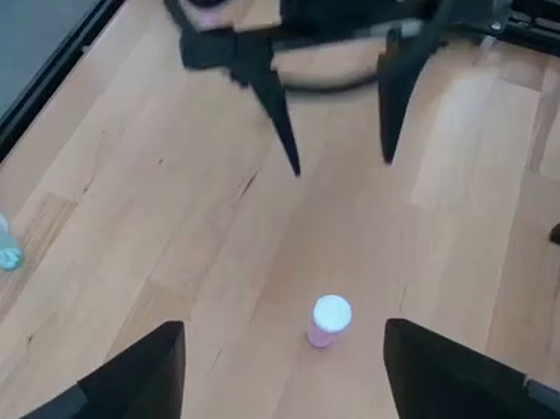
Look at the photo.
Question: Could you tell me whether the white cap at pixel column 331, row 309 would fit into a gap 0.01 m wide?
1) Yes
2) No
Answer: 2) No

